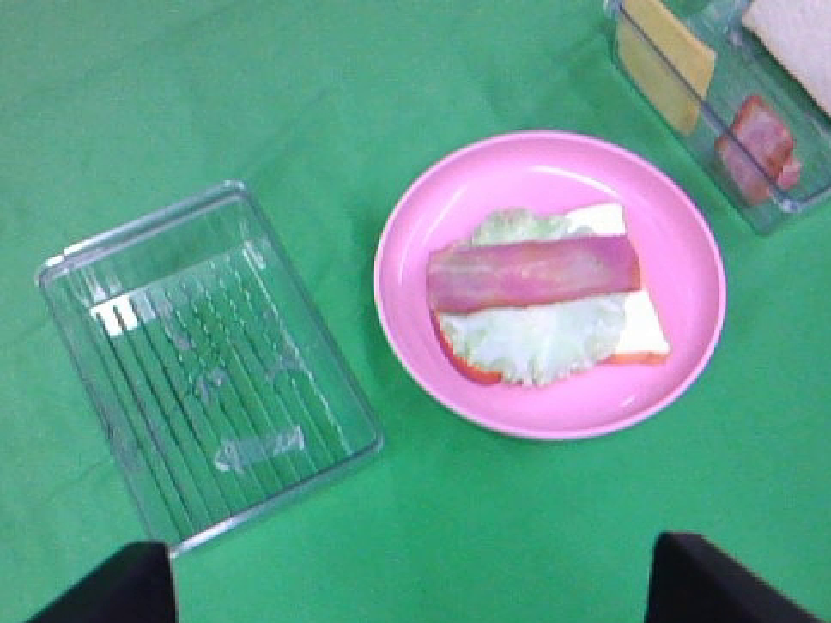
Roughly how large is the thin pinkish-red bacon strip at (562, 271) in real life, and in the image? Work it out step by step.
Actual span ≈ 12.5 cm
Edges: (428, 282), (637, 265)
Span in the image = √((637 - 428)² + (282 - 265)²) = 210 px
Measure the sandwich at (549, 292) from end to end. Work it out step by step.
Actual span ≈ 12.9 cm
Edges: (431, 316), (643, 274)
Span in the image = √((643 - 431)² + (316 - 274)²) = 216 px
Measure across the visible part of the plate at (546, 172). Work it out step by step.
Actual span ≈ 20.9 cm
Edges: (375, 284), (723, 284)
Span in the image = 723 - 375 = 348 px
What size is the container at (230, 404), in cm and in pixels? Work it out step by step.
Actual span ≈ 19.0 cm
Edges: (136, 220), (275, 506)
Span in the image = √((275 - 136)² + (506 - 220)²) = 318 px
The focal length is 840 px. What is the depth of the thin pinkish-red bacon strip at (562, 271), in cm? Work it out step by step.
Distance = focal length × actual span / span in the image = 840 × 12.5 / 210 = 50.0 cm
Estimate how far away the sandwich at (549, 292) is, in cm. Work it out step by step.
Distance = focal length × actual span / span in the image = 840 × 12.9 / 216 = 50.2 cm
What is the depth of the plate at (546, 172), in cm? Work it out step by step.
Distance = focal length × actual span / span in the image = 840 × 20.9 / 348 = 50.4 cm
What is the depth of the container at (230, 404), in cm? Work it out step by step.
Distance = focal length × actual span / span in the image = 840 × 19.0 / 318 = 50.2 cm
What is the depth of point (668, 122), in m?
0.59
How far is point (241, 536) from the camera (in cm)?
48.7
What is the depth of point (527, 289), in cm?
51.1
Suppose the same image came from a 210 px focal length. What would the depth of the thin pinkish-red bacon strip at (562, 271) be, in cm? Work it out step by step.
Distance = focal length × actual span / span in the image = 210 × 12.5 / 210 = 12.5 cm
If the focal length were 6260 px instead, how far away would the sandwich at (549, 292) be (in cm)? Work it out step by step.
Distance = focal length × actual span / span in the image = 6260 × 12.9 / 216 = 373.9 cm
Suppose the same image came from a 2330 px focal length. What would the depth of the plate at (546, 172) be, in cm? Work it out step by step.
Distance = focal length × actual span / span in the image = 2330 × 20.9 / 348 = 139.9 cm
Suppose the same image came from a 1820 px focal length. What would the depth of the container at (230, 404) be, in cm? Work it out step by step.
Distance = focal length × actual span / span in the image = 1820 × 19.0 / 318 = 108.7 cm
